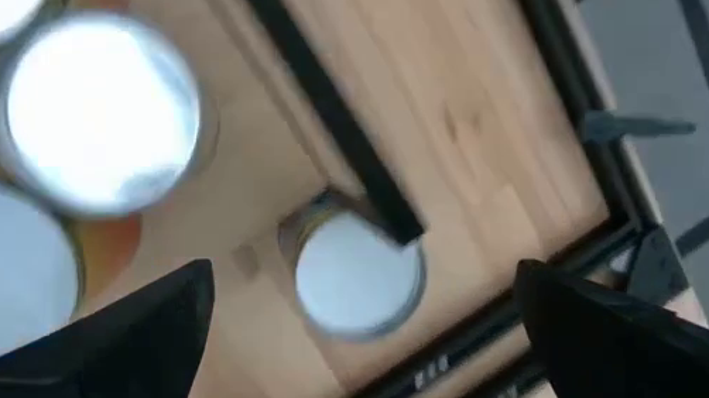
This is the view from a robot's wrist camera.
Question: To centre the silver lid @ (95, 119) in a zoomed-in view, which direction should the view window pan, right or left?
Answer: left

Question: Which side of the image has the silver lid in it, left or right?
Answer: left

